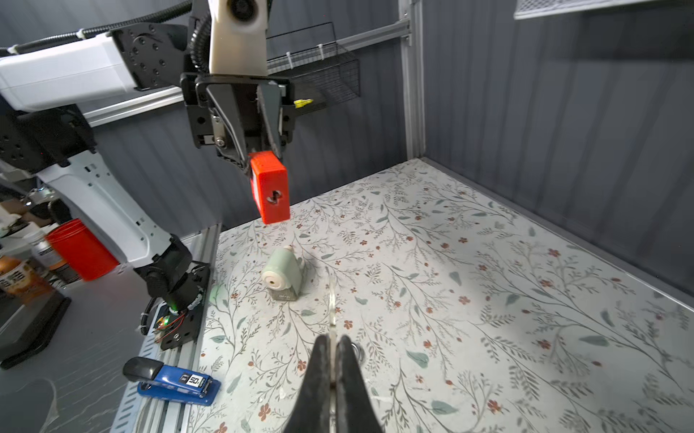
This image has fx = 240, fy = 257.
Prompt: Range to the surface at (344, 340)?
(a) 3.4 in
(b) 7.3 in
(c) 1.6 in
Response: (a) 3.4 in

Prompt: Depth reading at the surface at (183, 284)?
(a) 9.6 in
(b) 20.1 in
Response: (b) 20.1 in

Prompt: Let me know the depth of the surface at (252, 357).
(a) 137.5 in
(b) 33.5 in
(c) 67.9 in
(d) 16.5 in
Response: (d) 16.5 in

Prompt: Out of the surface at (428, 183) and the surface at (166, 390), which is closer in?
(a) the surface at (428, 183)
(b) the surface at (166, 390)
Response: (b) the surface at (166, 390)

